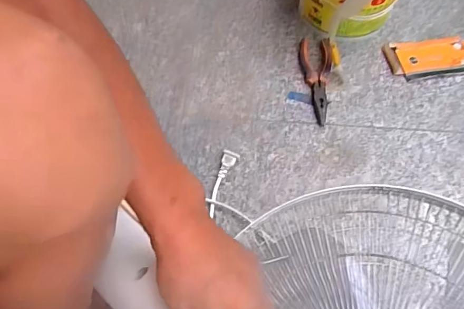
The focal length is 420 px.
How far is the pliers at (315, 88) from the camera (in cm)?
72.2
